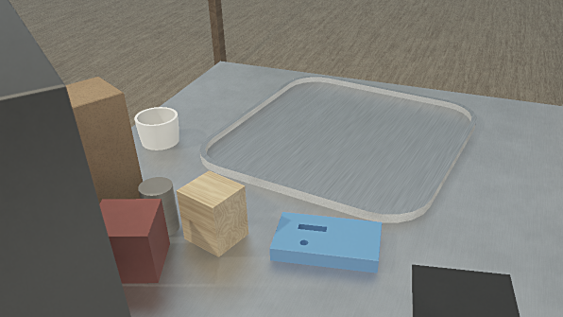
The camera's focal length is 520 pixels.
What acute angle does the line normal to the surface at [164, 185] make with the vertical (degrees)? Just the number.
1
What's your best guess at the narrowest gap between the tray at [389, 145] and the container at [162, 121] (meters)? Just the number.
0.040
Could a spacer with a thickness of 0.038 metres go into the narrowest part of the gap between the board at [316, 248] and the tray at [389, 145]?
no
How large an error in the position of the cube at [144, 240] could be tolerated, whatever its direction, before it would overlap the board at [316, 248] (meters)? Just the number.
0.101
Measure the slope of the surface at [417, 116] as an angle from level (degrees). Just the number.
0
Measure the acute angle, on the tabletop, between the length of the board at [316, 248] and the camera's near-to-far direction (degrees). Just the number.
77
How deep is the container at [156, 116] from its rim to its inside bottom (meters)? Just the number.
0.031
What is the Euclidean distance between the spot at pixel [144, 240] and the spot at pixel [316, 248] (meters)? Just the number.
0.156
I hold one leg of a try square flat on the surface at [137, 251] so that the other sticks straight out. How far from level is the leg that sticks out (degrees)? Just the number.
0
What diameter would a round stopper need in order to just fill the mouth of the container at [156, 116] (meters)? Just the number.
0.048
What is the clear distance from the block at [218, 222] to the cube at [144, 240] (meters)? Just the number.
0.015
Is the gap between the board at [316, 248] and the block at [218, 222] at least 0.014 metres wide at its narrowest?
yes
